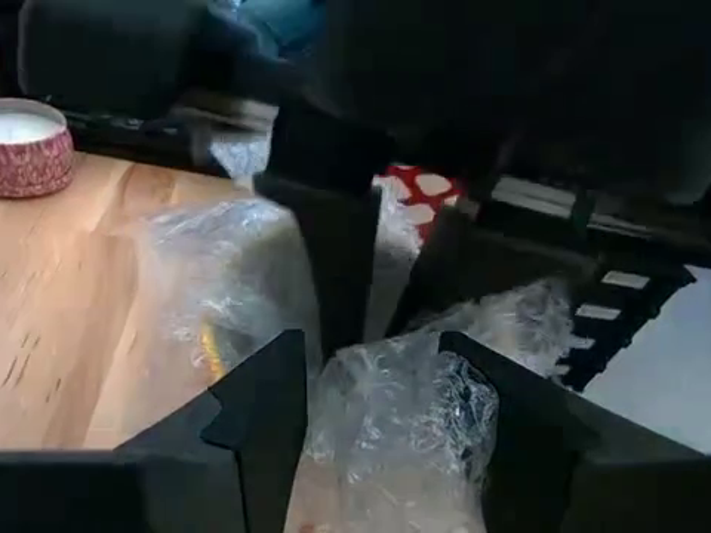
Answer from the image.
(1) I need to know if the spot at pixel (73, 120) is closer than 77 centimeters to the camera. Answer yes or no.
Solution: yes
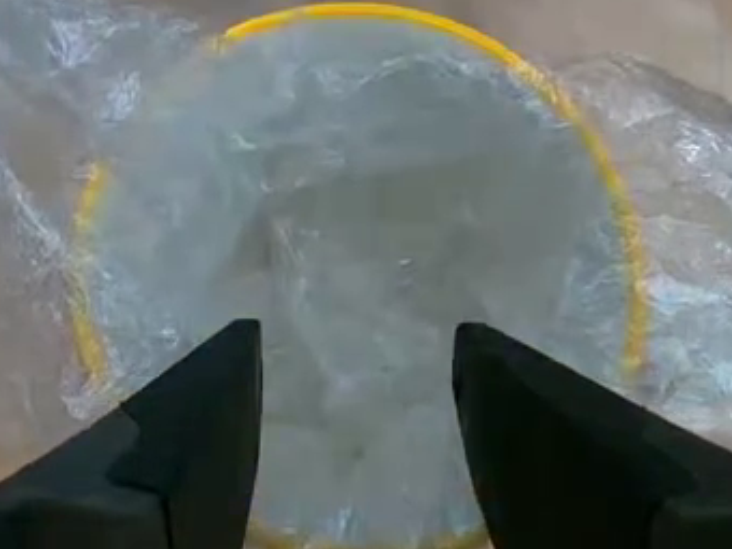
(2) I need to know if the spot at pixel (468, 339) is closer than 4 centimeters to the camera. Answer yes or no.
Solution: no
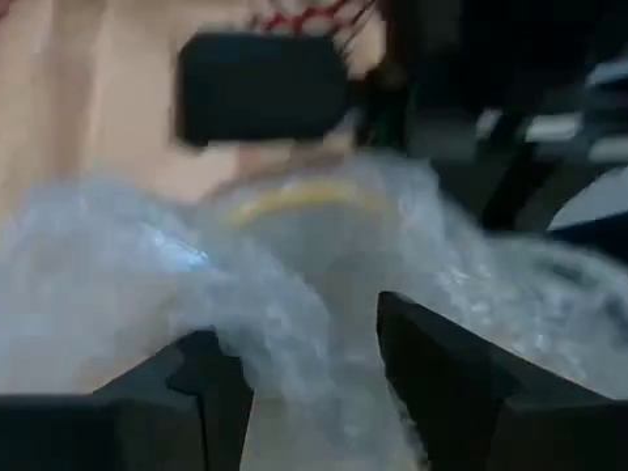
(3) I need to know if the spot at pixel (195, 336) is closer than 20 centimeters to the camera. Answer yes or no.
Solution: yes
